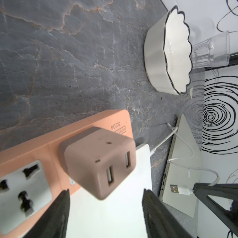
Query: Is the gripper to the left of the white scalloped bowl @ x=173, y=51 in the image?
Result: Yes.
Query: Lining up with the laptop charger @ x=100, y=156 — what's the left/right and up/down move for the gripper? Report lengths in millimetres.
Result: Left by 3 millimeters; up by 35 millimeters.
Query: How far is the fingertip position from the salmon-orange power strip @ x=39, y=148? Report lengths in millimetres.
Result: ~57 millimeters.
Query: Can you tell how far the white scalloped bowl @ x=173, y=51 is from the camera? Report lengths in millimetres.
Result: ~296 millimeters.
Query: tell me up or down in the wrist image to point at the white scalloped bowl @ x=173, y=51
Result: Up.
